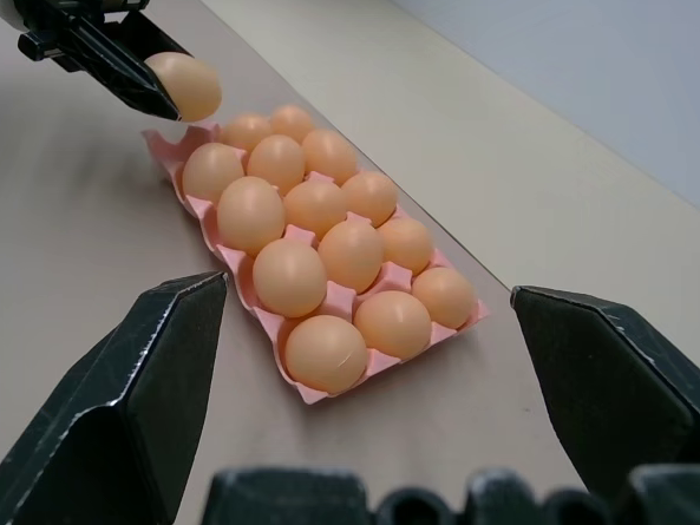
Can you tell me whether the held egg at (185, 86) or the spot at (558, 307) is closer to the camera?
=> The spot at (558, 307) is closest.
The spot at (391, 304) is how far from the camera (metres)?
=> 0.25 metres.
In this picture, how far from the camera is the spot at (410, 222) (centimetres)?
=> It's about 30 centimetres away.
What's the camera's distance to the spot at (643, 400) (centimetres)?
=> I'd say 6 centimetres.
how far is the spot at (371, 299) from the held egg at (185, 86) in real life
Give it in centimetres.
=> ~17 centimetres
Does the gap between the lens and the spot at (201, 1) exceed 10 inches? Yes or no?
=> Yes
